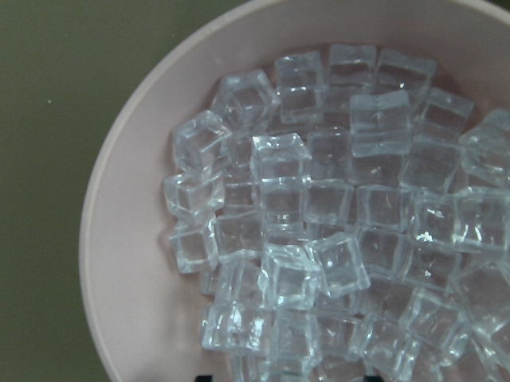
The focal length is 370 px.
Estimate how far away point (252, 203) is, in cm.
18.1
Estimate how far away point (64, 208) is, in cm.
24.1
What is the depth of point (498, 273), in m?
0.151
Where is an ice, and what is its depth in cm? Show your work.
Position in the image: (381, 126)
Endpoints: (379, 94), (383, 154)
Apparent size = √((383 - 379)² + (154 - 94)²) = 60 px
Real size ≈ 2.6 cm
Depth = focal length · real size / apparent size = 370 · 2.6 / 60 = 16.0 cm
